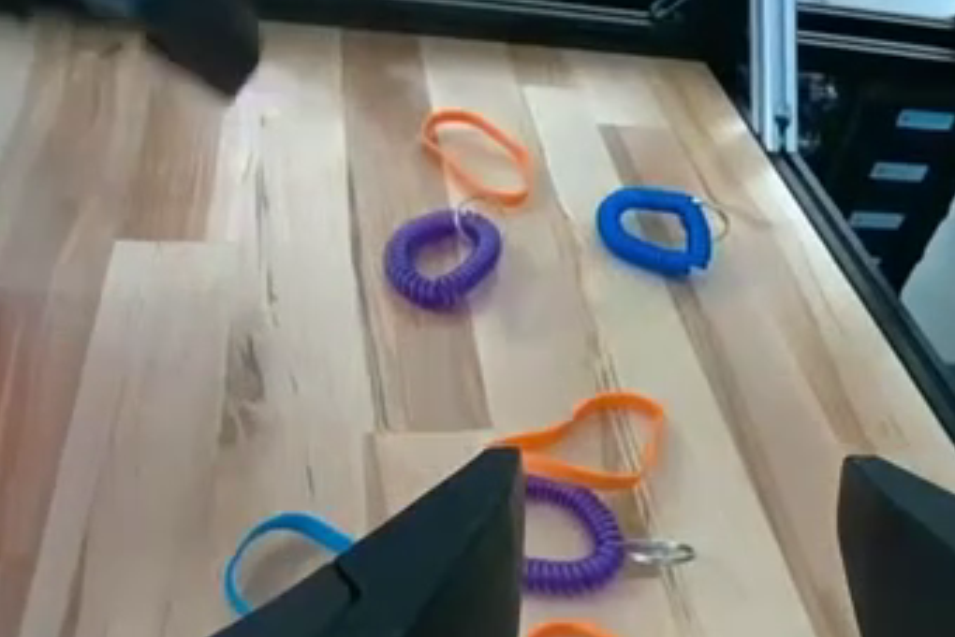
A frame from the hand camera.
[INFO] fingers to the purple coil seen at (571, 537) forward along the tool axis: 154 millimeters.
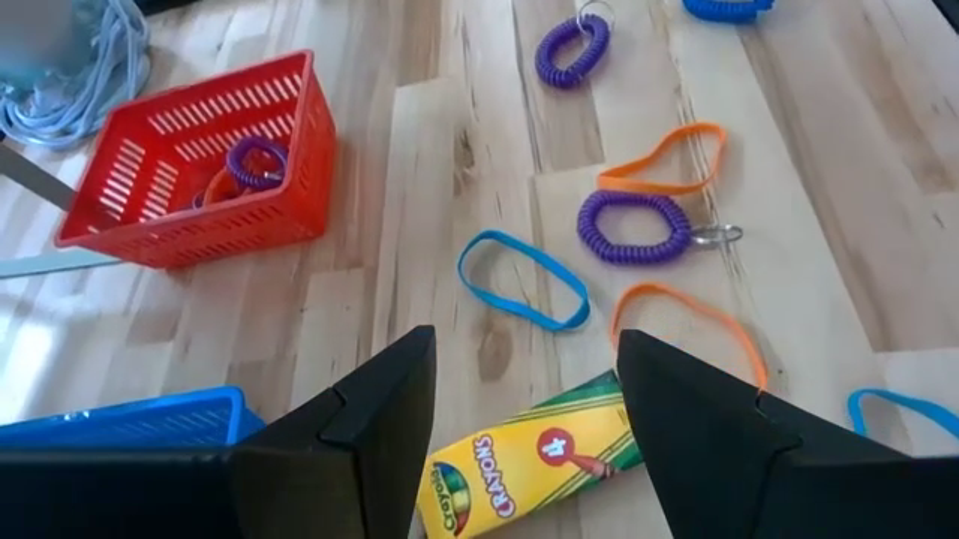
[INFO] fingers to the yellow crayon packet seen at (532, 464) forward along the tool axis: 60 millimeters.
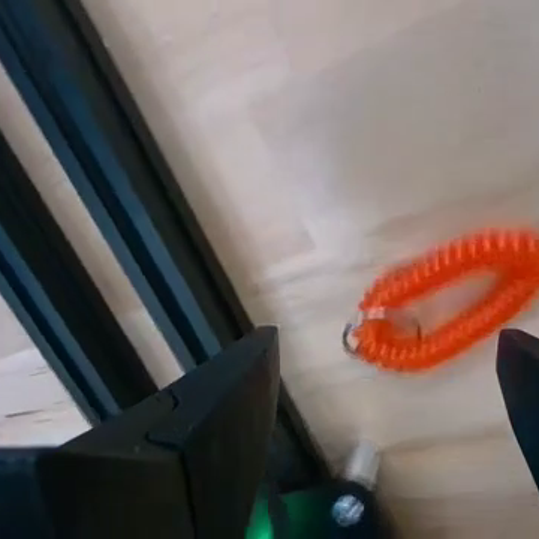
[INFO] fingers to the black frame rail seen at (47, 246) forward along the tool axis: 68 millimeters.
